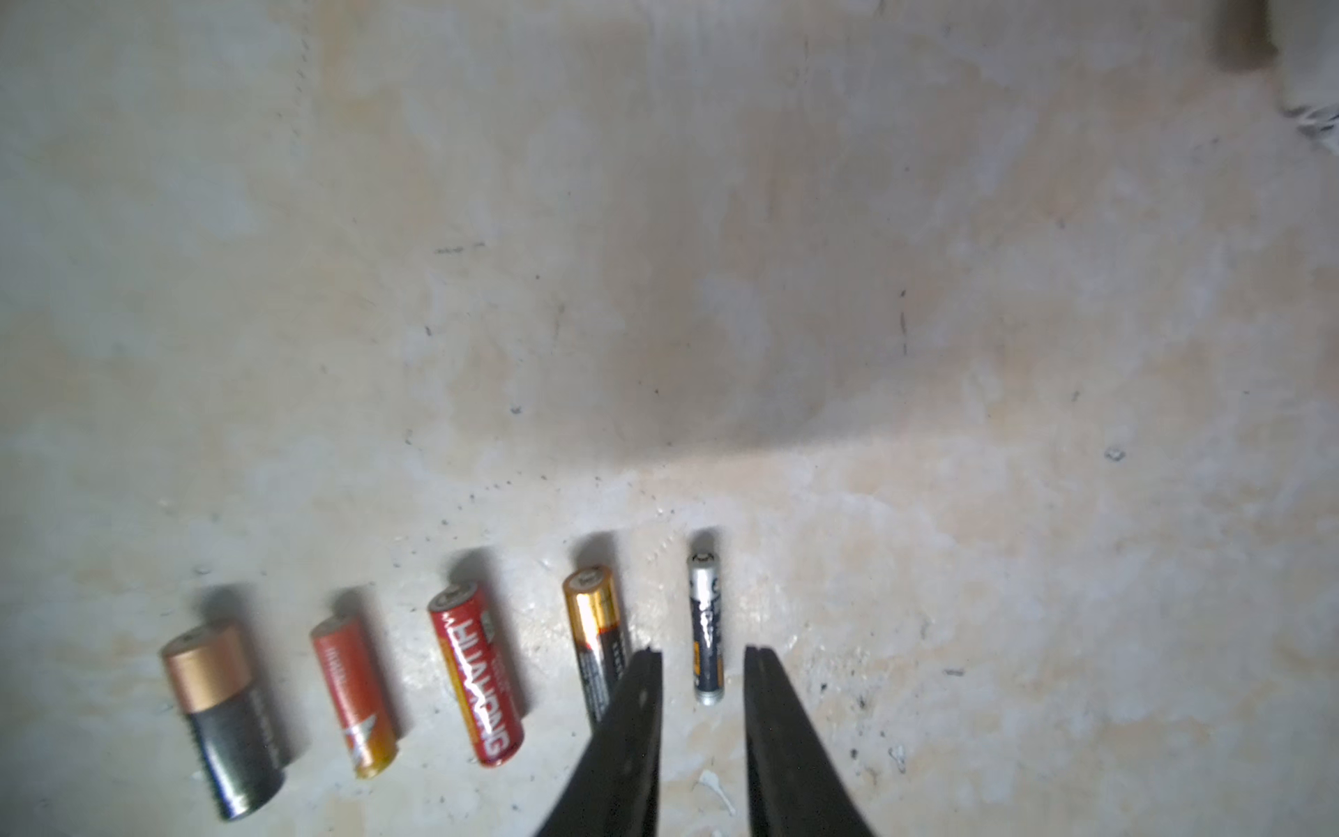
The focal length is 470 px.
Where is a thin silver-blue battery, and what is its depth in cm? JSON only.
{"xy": [704, 630], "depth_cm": 13.7}
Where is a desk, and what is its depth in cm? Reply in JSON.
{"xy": [725, 289], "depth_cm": 13.0}
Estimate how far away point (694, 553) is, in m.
0.14
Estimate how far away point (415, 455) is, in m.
0.13
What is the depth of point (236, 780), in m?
0.12
